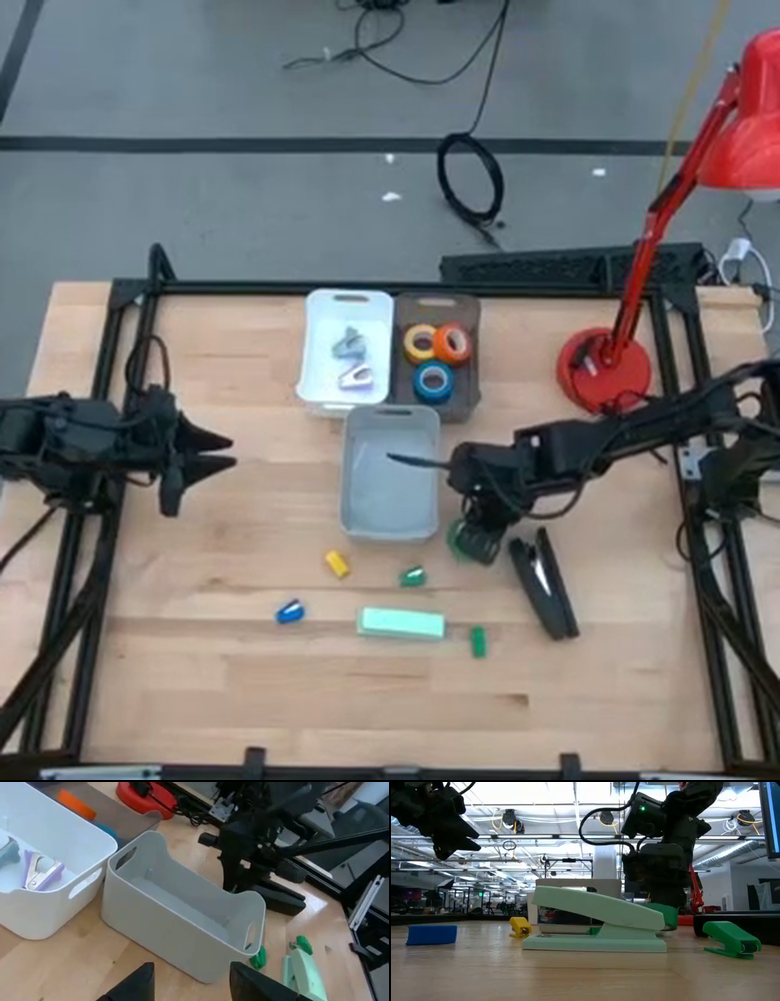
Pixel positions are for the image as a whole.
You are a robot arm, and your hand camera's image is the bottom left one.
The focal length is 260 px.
left or right from the jaws to the white bin located at (6, 868):
left
forward gap from the fingertips along the gripper's pointing direction to the white bin located at (6, 868) (cm):
22.0
the white bin located at (6, 868) vertical displacement from TCP boresight, wrist camera (cm; positive means down):
-1.5
